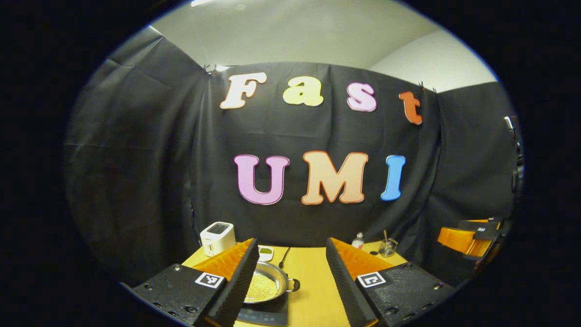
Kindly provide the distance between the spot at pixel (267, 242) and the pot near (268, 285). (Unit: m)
That's roughly 0.415 m.

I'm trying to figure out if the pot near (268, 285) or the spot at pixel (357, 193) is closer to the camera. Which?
The pot near (268, 285) is in front.

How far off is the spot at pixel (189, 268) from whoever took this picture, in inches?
It's 2.4 in away.

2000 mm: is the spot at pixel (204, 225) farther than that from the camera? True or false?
False

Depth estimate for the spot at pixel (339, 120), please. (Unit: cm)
Close to 79.5 cm.

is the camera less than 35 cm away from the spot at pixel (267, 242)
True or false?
False

